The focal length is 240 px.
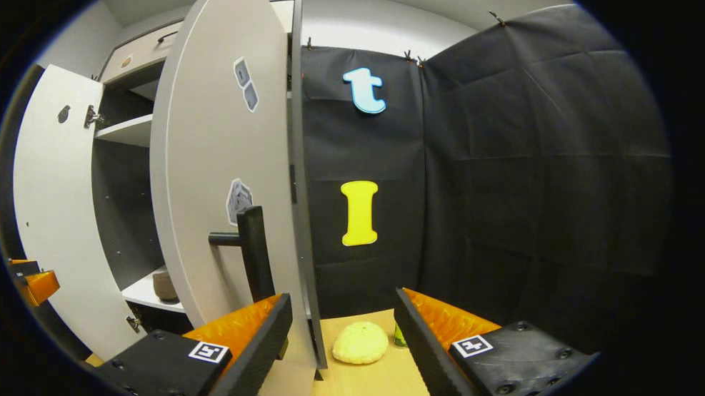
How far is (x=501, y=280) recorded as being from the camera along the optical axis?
2.392ft

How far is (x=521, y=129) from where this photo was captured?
0.64 metres

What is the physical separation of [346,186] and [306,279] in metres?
0.73

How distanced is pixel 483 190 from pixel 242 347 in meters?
0.98

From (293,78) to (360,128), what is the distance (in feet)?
2.49

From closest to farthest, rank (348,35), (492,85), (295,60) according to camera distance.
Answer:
(295,60), (492,85), (348,35)

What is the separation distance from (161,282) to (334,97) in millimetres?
1086

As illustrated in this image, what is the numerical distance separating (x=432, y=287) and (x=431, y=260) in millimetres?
180

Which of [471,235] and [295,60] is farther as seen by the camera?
[471,235]

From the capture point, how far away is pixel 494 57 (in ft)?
2.11

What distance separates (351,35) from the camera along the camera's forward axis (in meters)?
1.05

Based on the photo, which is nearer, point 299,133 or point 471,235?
point 299,133

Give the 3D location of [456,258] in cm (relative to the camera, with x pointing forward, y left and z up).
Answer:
(98.5, -50.2, -33.0)

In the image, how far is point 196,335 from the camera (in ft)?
0.23

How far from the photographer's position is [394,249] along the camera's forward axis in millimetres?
1158

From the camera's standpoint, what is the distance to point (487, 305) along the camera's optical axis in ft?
2.52

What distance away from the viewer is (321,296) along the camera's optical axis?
1.04 m

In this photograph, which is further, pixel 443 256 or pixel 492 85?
pixel 443 256

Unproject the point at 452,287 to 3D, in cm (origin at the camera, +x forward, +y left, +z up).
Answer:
(98.8, -51.0, -51.0)

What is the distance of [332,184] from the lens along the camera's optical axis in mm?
1040

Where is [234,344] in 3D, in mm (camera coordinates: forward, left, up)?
(72, 51, -76)

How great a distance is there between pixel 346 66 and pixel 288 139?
3.175 feet

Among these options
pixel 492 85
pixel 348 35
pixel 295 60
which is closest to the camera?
pixel 295 60
